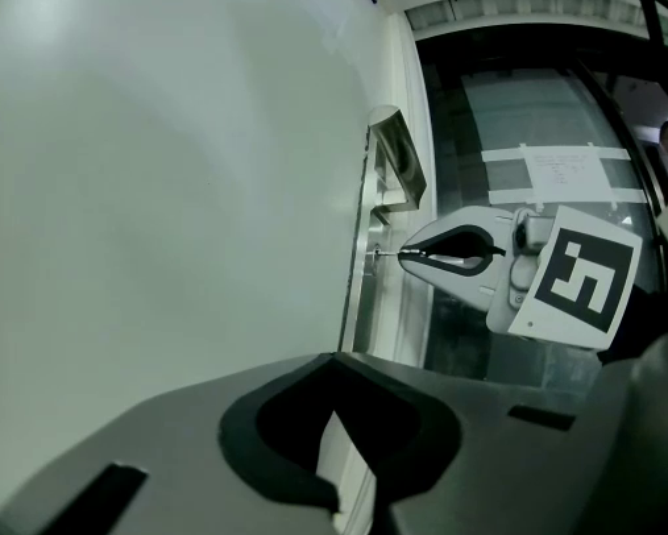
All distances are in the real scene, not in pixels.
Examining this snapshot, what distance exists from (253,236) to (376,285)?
0.165 meters

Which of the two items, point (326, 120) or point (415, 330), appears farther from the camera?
point (415, 330)

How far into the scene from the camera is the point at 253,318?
116 mm

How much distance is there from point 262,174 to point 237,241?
4.7 cm

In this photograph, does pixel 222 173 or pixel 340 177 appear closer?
pixel 222 173

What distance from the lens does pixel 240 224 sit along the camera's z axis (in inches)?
4.13

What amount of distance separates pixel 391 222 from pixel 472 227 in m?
0.114

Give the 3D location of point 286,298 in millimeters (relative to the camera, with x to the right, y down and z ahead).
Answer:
(-34, 22, 138)

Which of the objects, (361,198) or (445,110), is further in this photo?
(445,110)

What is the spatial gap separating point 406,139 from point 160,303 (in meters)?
0.188

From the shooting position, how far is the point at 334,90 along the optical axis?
0.168 meters

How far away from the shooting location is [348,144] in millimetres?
197

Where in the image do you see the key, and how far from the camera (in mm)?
(381,252), 235 mm

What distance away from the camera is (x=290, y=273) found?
0.140 m

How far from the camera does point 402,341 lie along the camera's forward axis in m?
0.265

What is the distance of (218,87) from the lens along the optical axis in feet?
0.255

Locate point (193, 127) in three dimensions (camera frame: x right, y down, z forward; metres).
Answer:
(-0.071, -0.070, 0.073)

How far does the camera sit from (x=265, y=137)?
112 millimetres
